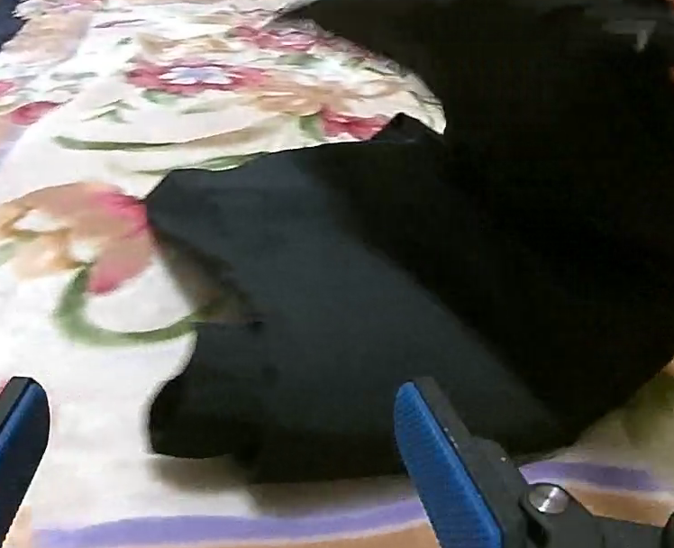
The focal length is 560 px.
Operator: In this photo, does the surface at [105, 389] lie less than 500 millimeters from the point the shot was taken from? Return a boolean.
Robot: true
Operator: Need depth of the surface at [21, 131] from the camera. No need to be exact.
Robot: ~512 millimeters
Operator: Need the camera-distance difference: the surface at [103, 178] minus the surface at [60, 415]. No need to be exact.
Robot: ~206 millimeters
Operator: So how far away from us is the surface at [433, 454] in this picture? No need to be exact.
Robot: ~98 millimeters
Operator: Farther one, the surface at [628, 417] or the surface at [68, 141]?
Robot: the surface at [68, 141]
